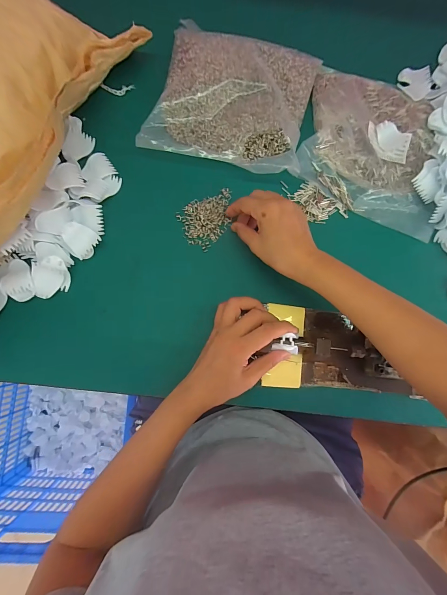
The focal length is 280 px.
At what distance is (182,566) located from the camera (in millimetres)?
198

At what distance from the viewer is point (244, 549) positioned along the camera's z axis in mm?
212

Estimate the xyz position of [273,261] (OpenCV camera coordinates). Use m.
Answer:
(0.060, -0.042, 0.329)

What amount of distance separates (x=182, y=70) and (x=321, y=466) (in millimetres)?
605

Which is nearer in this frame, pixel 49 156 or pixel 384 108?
pixel 49 156

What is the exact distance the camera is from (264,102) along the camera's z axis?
0.407m

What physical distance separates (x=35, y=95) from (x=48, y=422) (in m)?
1.007

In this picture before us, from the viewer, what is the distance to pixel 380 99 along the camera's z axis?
42.8cm

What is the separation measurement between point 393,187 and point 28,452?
4.202ft

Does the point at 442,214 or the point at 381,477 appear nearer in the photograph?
the point at 442,214

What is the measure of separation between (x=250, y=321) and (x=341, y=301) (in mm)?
101

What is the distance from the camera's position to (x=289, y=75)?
1.319ft

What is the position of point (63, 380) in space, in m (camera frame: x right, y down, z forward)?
(-0.206, 0.107, 0.356)

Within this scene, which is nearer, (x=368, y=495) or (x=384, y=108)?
(x=384, y=108)

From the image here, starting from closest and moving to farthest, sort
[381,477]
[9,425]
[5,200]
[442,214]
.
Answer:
[5,200], [442,214], [381,477], [9,425]

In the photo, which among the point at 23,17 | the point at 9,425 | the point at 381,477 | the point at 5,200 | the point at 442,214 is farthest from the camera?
the point at 9,425

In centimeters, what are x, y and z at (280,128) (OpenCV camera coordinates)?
(8.3, -24.7, 40.4)

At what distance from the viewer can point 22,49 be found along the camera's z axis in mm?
323

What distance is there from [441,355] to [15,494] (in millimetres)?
1142

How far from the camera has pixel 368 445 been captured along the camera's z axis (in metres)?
0.661

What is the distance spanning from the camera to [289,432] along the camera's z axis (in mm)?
447

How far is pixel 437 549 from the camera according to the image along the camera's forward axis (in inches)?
18.40

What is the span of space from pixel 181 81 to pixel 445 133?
1.276 feet
